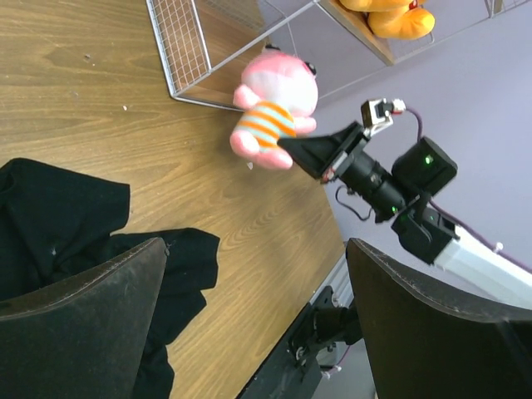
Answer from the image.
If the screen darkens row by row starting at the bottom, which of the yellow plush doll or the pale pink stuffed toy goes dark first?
the pale pink stuffed toy
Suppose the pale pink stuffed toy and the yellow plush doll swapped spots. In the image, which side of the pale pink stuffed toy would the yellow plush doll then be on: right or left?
left
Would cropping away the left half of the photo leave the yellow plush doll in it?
yes
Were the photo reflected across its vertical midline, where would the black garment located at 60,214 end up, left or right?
right
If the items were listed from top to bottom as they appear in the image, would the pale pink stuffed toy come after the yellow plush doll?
yes
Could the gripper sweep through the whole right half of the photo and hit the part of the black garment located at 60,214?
no
